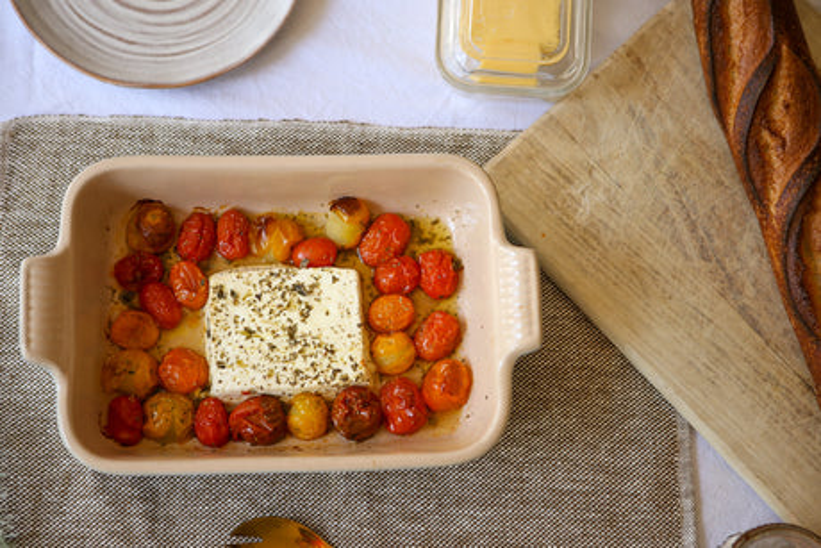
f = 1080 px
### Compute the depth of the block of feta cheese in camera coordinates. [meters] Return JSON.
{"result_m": 0.678}

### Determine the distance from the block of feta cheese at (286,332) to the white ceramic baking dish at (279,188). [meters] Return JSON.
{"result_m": 0.092}

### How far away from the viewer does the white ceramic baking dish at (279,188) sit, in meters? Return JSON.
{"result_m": 0.683}

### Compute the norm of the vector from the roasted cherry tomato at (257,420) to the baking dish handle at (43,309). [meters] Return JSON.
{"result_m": 0.143}

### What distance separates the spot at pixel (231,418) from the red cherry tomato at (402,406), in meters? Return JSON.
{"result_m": 0.107}

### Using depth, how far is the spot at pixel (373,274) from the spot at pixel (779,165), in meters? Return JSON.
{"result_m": 0.266}

